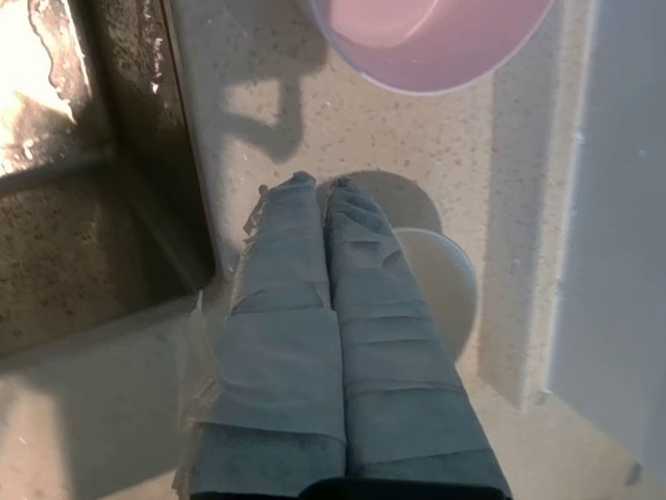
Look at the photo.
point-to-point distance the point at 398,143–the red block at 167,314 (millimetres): Not in this picture.
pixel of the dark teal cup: No dark teal cup in view.
depth reading for the point at 196,314 (millimetres): 296
the point at 57,104 range from camera (millimetres): 412
